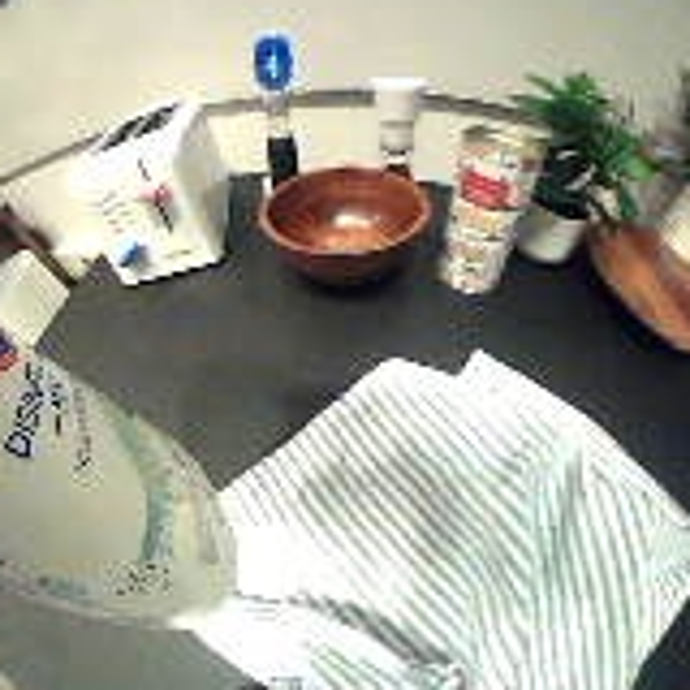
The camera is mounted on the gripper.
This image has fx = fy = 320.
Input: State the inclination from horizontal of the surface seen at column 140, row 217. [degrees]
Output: 88
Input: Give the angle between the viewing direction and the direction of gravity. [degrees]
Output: 35
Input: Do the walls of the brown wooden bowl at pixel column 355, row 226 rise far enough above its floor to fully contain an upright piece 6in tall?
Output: No.
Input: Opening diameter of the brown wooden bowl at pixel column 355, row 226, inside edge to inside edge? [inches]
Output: 7
